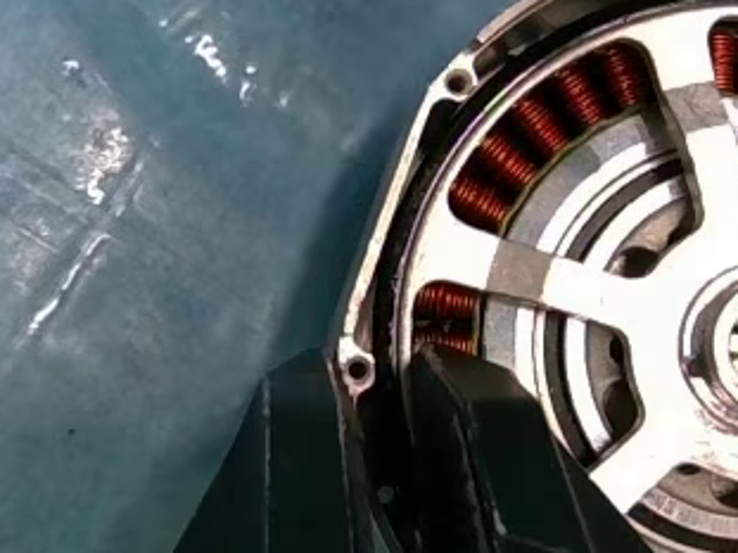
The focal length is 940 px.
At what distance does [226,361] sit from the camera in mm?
121

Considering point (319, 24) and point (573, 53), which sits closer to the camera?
point (573, 53)

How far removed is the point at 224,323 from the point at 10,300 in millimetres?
27

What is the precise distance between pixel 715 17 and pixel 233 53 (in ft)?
0.196

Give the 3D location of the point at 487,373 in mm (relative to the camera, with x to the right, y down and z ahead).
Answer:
(11, 9, 90)

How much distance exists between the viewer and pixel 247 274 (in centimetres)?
12.4

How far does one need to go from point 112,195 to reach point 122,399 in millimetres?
26

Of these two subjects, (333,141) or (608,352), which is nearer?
(608,352)

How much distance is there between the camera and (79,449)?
0.365 ft

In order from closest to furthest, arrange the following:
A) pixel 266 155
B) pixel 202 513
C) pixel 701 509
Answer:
pixel 202 513 → pixel 701 509 → pixel 266 155

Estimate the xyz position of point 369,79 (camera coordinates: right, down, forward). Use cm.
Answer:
(0.0, -2.8, 13.6)

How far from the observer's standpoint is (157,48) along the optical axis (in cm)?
12.3

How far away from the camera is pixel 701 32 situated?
104 millimetres

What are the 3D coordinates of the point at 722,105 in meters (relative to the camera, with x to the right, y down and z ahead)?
(0.037, -0.018, 0.104)

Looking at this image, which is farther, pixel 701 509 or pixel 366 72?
pixel 366 72

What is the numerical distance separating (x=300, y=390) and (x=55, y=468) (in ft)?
0.139

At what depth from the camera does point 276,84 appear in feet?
0.425

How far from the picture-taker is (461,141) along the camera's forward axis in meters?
0.104

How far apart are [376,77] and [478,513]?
3.17 inches

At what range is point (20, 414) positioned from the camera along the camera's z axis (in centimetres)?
10.9

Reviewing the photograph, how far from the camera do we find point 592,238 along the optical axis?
106mm

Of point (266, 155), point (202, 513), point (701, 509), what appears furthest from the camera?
point (266, 155)

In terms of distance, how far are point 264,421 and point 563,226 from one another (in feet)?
0.142
